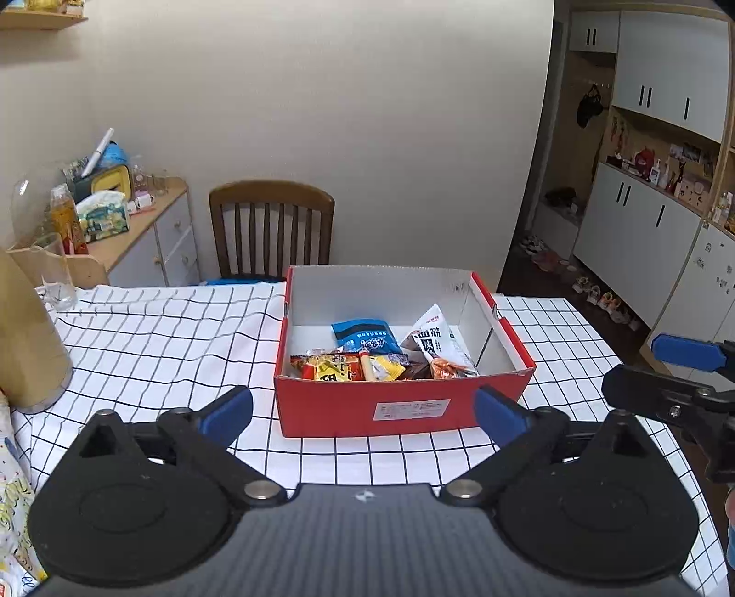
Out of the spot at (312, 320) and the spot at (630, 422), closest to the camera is the spot at (630, 422).
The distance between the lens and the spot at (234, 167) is 1.04 meters.
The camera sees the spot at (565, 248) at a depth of 2.44 meters.
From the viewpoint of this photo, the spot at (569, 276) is 2.29 meters away.
